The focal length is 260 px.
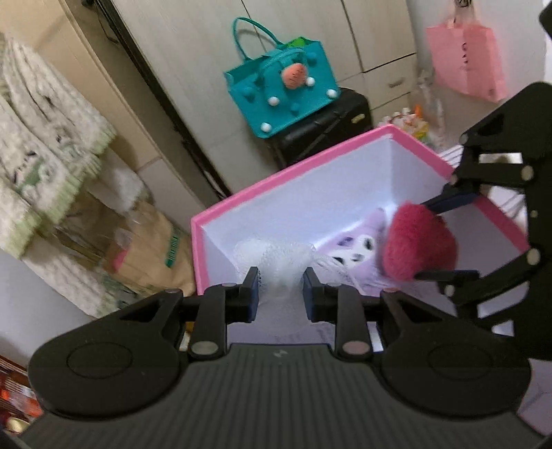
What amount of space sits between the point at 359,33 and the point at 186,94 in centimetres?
68.4

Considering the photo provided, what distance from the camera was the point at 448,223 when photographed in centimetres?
18.8

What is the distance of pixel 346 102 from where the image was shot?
0.738 metres

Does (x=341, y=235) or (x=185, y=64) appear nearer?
(x=341, y=235)

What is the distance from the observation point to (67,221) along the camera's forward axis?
0.860 m

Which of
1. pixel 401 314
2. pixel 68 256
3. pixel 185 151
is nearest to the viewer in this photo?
pixel 401 314

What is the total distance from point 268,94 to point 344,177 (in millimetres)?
514

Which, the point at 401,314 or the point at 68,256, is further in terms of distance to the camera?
the point at 68,256

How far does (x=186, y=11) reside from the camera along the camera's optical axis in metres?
0.560

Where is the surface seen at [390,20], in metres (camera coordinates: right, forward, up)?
(0.462, 0.766, 0.796)

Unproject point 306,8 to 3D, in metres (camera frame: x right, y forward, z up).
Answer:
(0.095, 0.667, 0.697)

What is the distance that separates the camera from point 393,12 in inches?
29.22

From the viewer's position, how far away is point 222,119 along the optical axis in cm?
83.1

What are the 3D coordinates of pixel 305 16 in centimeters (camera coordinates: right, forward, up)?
(9.0, 68.7, 66.9)

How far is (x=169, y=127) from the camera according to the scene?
1.004 meters

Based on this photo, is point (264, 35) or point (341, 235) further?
point (264, 35)

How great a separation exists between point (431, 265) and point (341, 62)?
0.925m

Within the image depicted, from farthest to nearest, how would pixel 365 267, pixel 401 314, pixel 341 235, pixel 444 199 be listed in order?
1. pixel 341 235
2. pixel 365 267
3. pixel 444 199
4. pixel 401 314

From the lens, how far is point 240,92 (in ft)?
2.022

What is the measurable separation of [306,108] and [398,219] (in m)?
0.629

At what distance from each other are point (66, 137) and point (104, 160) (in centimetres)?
20.4

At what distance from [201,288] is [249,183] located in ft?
2.916

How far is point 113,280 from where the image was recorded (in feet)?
2.638
